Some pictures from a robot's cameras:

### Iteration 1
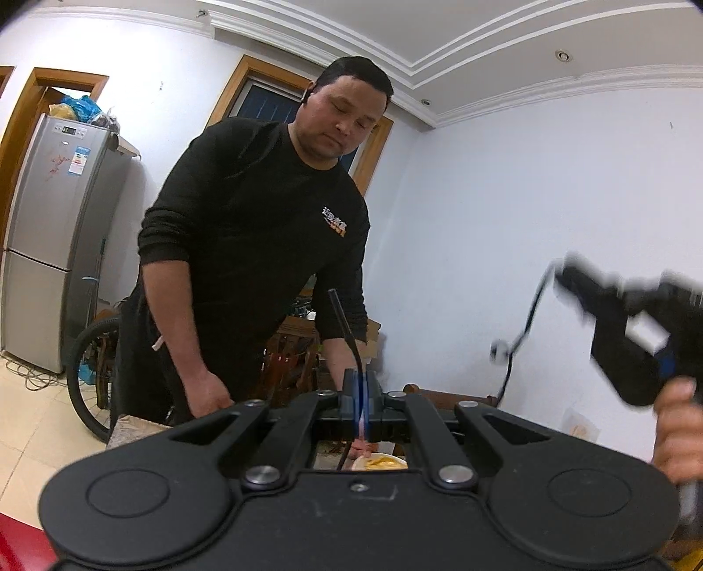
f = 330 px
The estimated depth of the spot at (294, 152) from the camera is 0.58 metres.
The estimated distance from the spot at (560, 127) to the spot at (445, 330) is 1.21 metres.
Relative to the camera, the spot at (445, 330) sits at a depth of 1.63 metres.
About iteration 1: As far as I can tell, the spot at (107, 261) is 1.72 metres from the camera.
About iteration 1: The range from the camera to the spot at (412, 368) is 1.77 metres.

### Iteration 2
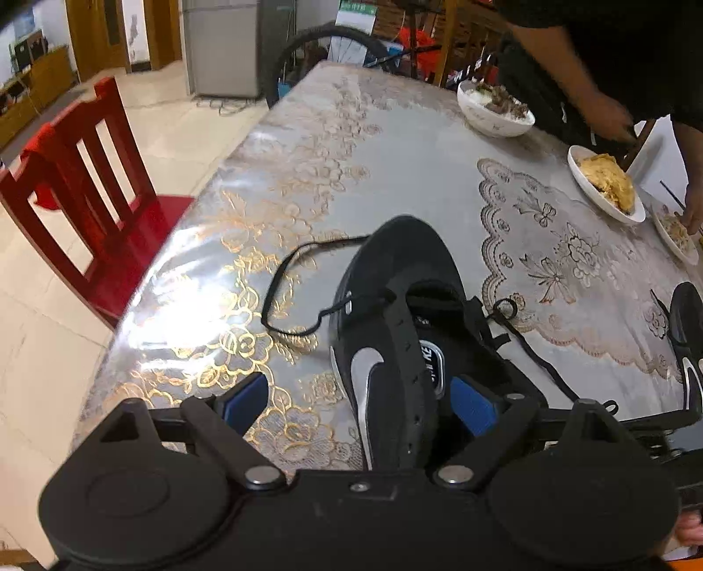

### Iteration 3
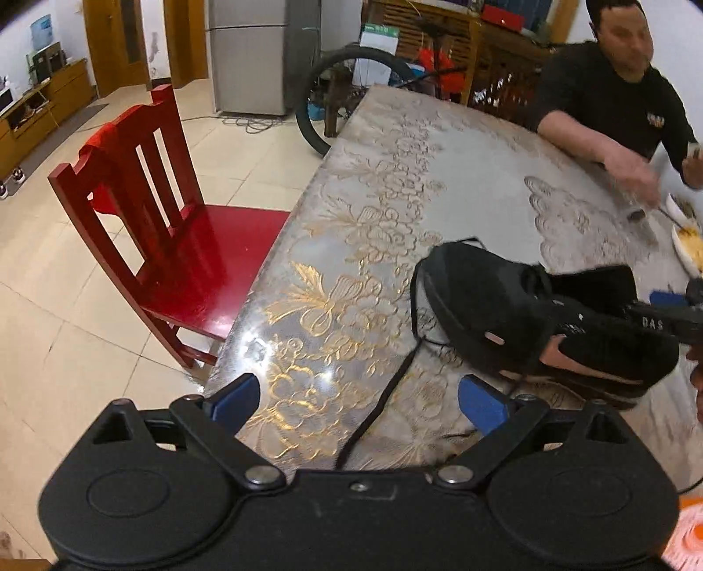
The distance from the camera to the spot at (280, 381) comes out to 0.26 metres.

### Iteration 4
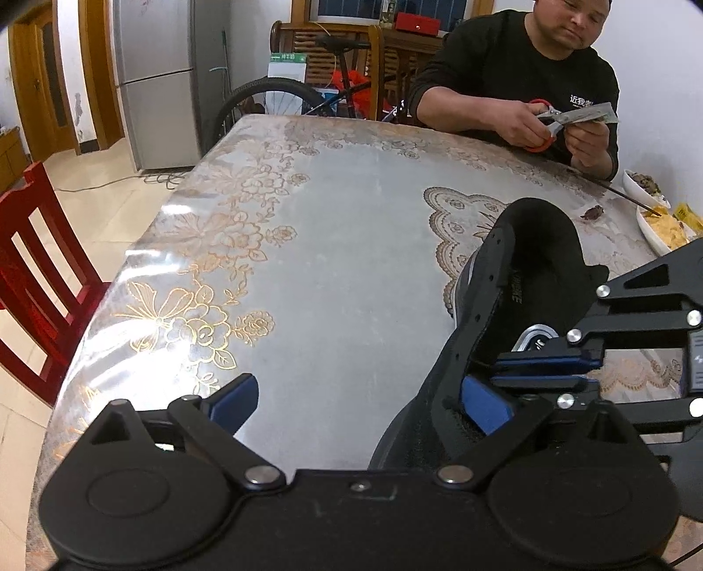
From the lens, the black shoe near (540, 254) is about 0.24 metres away.
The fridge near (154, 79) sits 1.22 metres from the camera.
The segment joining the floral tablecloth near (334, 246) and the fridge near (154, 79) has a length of 1.84 metres.
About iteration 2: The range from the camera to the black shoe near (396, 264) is 0.23 metres.
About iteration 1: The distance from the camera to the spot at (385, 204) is 2.43 metres.
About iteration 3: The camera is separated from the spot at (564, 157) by 0.60 metres.
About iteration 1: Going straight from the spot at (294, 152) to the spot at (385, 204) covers 1.93 metres.
